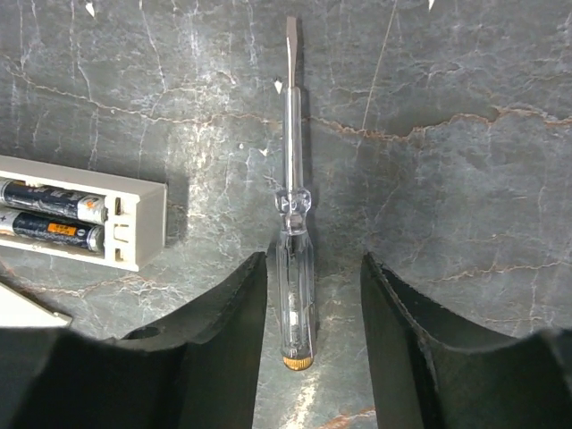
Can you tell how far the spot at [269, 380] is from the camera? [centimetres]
17.6 centimetres

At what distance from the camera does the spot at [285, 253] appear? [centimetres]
15.2 centimetres

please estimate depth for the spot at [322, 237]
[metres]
0.151 metres

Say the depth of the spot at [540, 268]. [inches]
5.5 inches

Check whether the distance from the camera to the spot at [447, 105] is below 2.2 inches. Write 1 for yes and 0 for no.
0

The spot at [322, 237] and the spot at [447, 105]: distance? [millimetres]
66 millimetres

